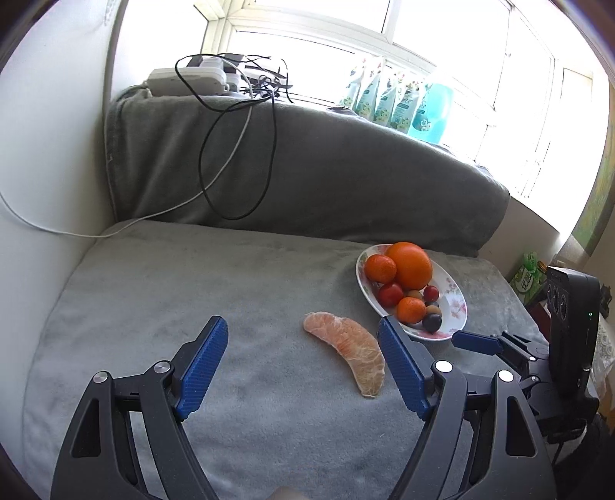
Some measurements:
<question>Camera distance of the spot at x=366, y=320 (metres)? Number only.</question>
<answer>0.270</answer>
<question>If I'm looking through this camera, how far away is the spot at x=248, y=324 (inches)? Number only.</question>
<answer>9.2</answer>
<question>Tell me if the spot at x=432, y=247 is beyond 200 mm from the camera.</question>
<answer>Yes.</answer>
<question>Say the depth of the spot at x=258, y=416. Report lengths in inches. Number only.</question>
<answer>6.3</answer>
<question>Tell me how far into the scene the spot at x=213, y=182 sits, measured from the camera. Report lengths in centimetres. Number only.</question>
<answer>31.9</answer>
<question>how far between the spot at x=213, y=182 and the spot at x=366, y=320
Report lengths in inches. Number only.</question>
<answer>11.1</answer>
